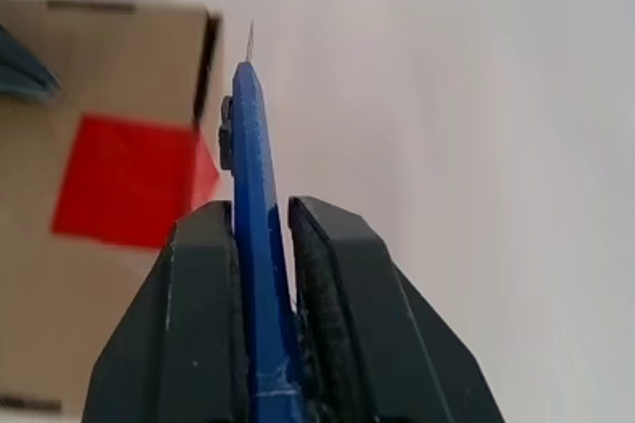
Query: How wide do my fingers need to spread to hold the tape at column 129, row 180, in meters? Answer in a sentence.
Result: The estimated width of the tape at column 129, row 180 is 0.043 m.
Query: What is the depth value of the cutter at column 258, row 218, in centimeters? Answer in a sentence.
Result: The cutter at column 258, row 218 sits 8.5 cm from the camera.
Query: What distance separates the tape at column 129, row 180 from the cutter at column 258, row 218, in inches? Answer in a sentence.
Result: The cutter at column 258, row 218 lies at a distance from the tape at column 129, row 180 of about 5.1 in.
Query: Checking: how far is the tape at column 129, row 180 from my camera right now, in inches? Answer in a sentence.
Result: Along the camera's viewing axis, the tape at column 129, row 180 is 8.2 in out.
